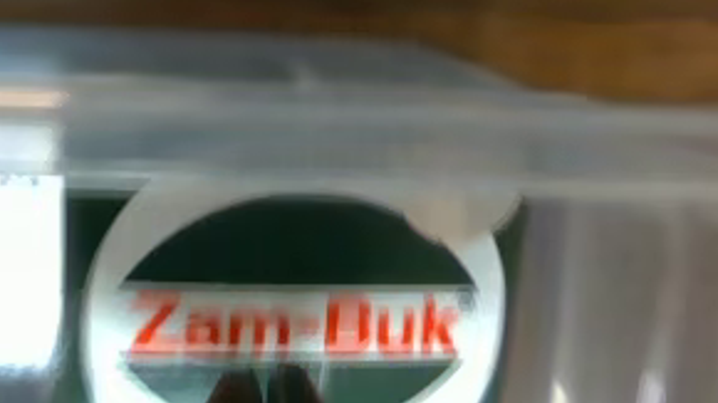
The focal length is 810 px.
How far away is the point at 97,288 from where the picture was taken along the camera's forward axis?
100mm

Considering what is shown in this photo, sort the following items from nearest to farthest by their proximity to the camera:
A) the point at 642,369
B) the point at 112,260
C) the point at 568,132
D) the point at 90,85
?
1. the point at 112,260
2. the point at 90,85
3. the point at 568,132
4. the point at 642,369

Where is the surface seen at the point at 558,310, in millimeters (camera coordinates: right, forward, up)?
(43, 184, -23)

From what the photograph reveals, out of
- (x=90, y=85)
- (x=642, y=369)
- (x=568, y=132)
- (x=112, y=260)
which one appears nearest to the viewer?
(x=112, y=260)

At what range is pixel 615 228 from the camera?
0.591 ft

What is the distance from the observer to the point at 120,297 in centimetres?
10.1

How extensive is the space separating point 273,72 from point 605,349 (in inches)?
3.91

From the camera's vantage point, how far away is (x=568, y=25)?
0.532 ft

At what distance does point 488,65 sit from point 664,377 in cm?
8.7

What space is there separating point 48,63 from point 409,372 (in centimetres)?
8.6

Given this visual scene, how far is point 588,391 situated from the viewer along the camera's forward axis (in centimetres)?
19.3

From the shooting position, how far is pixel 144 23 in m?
0.146

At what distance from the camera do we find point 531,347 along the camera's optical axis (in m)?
0.185

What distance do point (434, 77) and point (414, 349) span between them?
64 mm

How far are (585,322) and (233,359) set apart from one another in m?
0.104

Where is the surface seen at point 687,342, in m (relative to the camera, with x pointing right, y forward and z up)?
(0.073, 0.194, -0.031)

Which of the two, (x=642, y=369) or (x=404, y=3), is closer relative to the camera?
(x=404, y=3)

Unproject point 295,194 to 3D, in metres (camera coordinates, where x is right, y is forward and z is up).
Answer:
(-0.008, 0.103, 0.001)

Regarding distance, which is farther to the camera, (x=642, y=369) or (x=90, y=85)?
(x=642, y=369)

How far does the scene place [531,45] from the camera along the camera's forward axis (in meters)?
0.162

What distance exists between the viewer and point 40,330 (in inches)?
5.85
